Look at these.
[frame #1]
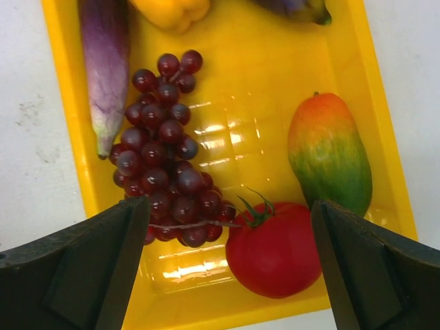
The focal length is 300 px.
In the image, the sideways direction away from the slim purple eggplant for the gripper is right.
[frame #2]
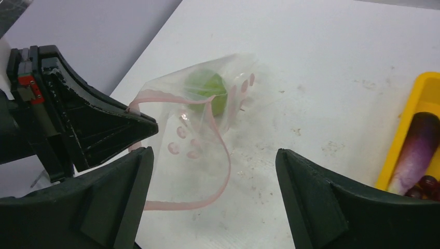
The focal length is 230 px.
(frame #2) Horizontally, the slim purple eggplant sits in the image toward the right.
